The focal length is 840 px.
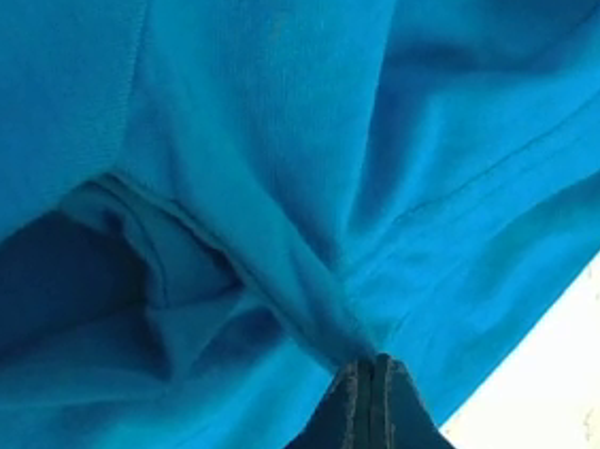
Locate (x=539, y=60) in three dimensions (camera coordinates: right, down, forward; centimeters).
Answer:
(5.1, -3.5, 17.6)

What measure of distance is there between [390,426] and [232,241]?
0.133 feet

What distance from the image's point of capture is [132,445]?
0.146 m

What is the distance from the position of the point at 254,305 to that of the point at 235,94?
3.8 cm

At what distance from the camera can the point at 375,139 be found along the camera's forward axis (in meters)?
0.155

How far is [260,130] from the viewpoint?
0.440ft

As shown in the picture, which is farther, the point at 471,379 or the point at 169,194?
the point at 471,379

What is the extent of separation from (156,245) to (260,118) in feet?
0.084

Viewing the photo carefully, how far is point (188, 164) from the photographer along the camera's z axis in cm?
12.4

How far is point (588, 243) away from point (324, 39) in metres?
0.140

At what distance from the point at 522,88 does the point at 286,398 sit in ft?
0.263

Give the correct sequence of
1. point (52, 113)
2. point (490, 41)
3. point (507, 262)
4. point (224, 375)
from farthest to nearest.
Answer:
1. point (507, 262)
2. point (490, 41)
3. point (224, 375)
4. point (52, 113)

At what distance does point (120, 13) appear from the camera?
0.367ft

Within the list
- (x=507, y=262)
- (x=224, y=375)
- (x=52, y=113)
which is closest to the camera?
(x=52, y=113)

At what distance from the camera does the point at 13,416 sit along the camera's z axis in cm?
13.1

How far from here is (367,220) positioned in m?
0.153

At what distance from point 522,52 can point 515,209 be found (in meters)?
0.037

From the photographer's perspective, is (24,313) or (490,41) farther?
(490,41)

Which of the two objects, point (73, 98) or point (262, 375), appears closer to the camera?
point (73, 98)

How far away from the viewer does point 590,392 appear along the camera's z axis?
0.318 m

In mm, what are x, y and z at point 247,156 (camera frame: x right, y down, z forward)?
(-8, -11, 134)

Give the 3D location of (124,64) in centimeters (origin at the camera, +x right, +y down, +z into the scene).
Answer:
(-2.3, -2.1, 11.3)

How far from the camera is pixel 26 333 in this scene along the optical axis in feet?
0.414
